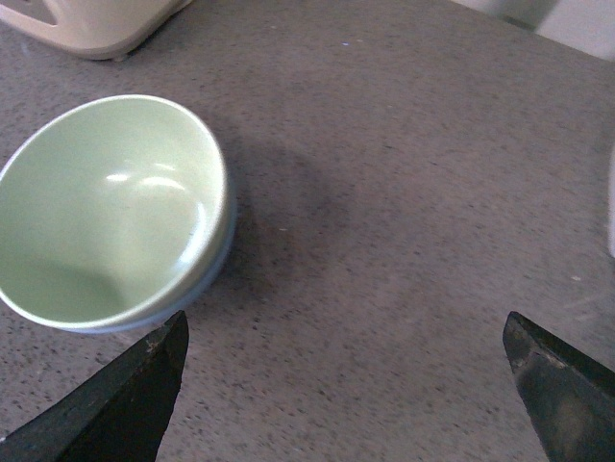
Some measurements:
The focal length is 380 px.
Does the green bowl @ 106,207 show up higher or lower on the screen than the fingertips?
Higher
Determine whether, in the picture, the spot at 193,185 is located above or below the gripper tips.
Above
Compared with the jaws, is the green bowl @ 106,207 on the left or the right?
Left
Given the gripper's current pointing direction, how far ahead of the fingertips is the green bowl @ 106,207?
0.160 metres
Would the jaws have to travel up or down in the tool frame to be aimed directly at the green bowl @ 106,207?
Down
